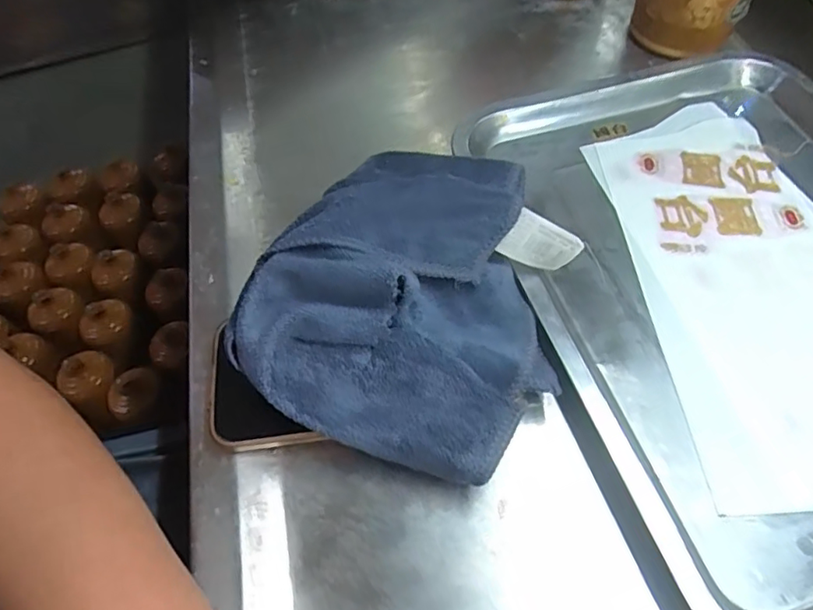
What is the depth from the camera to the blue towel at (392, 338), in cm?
29.9
